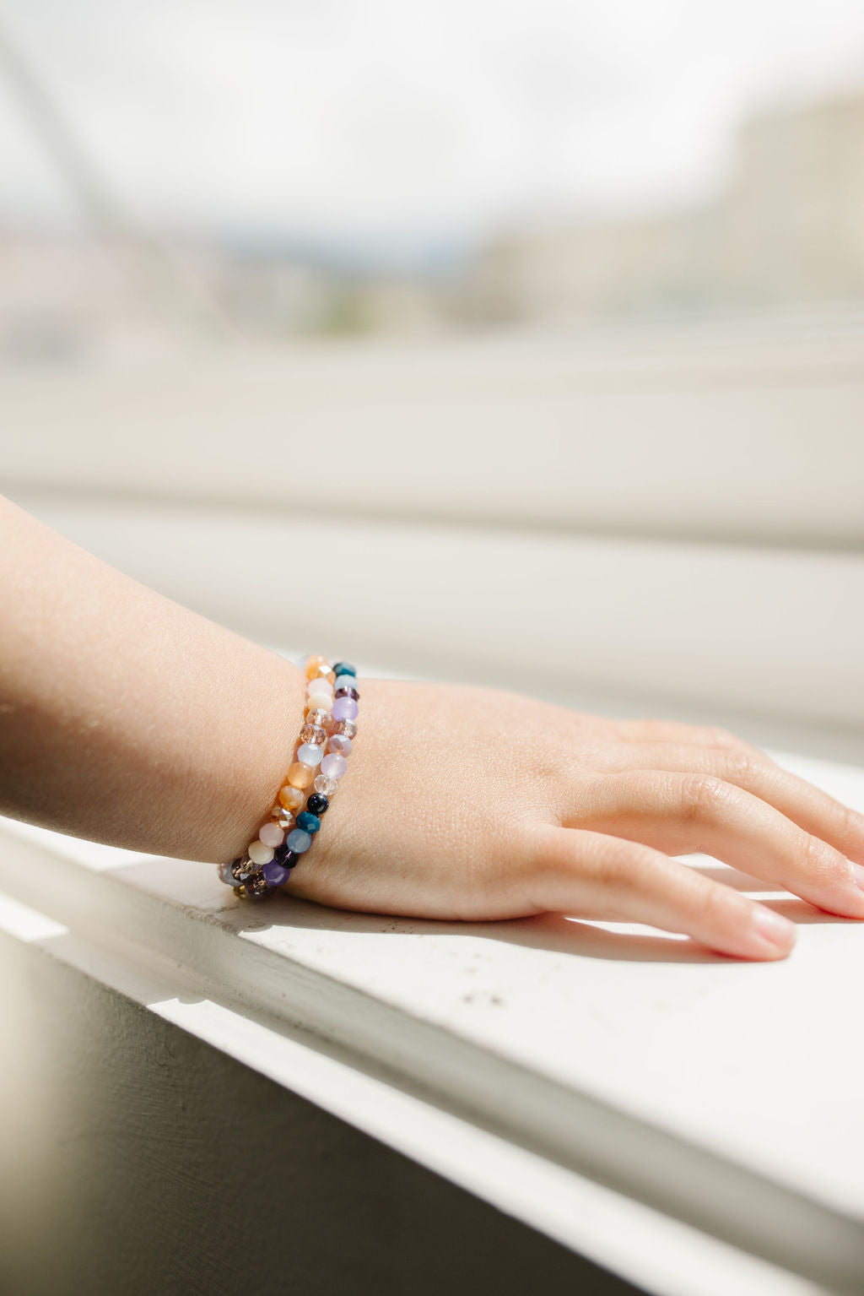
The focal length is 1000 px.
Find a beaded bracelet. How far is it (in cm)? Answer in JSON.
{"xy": [302, 772], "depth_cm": 21.7}
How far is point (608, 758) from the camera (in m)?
0.239
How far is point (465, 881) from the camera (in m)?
0.204
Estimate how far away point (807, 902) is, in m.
0.212
